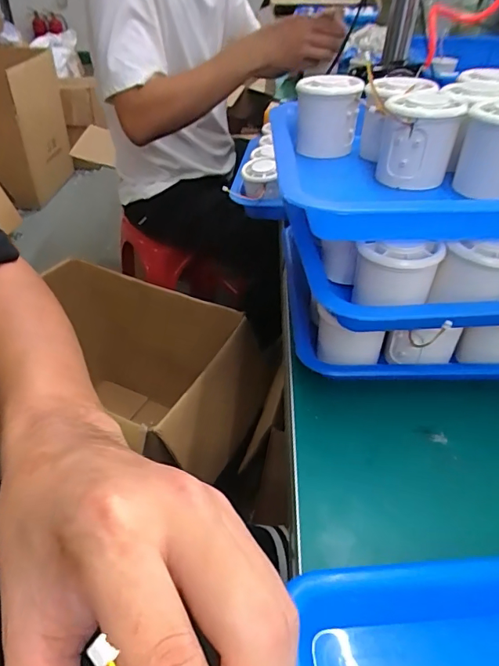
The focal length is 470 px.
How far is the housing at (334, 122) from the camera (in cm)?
43.0
